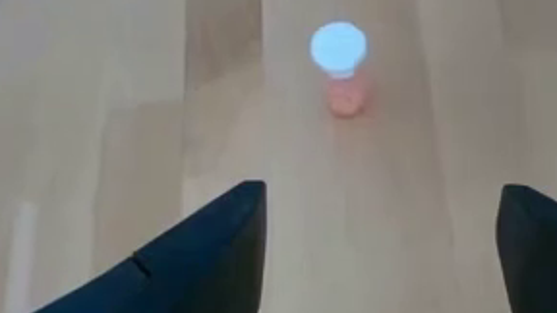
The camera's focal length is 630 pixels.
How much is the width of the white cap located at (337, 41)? 2.6 centimetres.
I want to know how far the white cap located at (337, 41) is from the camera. 29.6 centimetres.
